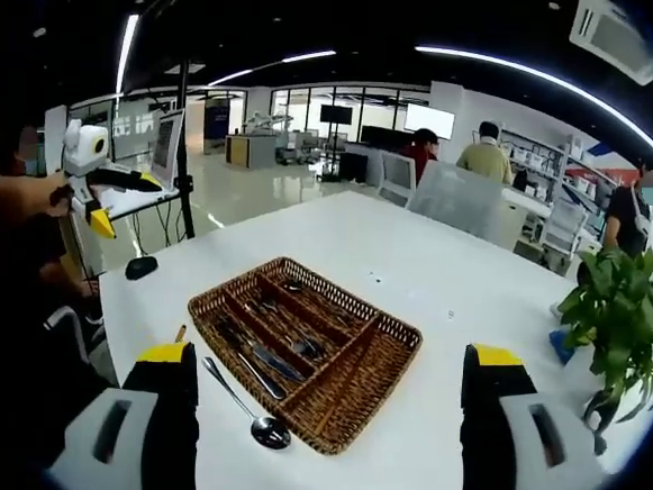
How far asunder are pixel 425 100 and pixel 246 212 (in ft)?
16.015

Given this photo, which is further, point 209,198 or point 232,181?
point 232,181

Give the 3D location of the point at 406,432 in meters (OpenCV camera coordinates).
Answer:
(0.117, 0.275, 0.253)

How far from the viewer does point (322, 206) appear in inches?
40.09

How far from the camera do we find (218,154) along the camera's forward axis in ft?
19.774

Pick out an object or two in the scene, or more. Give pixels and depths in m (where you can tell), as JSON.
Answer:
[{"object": "basket", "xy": [364, 368], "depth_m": 0.354}, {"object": "spoon", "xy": [248, 408], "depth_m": 0.268}, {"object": "plant", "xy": [617, 305]}]

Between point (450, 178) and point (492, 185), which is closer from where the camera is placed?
point (492, 185)

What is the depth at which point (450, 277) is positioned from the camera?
2.146ft

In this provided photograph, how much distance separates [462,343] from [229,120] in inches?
291.52

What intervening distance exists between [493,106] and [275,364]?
5713 millimetres

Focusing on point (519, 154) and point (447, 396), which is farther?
point (519, 154)

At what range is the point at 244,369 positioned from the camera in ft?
1.061

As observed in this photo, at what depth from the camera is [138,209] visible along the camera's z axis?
0.502 metres

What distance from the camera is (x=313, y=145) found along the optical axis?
18.747 ft

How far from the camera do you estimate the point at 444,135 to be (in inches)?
99.17

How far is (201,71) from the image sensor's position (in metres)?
4.450

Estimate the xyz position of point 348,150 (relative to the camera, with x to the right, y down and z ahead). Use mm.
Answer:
(470, -1977, 4651)

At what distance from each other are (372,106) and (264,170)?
322.0cm
